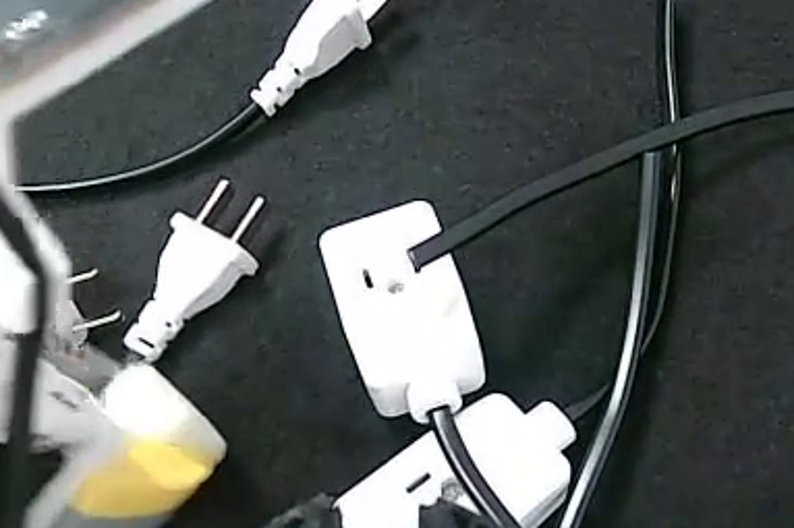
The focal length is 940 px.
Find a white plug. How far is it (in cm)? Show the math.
Position in the image: (332, 27)
Edge pixels: (299, 20), (351, 51)
Apparent size = sqrt((351 - 299)**2 + (51 - 20)**2) = 61 px
True size ~ 1.6 cm
Depth = focal length * true size / apparent size = 940 * 1.6 / 61 = 24.7 cm
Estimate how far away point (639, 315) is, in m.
0.22
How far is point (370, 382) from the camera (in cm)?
21.6
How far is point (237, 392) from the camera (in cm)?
24.4
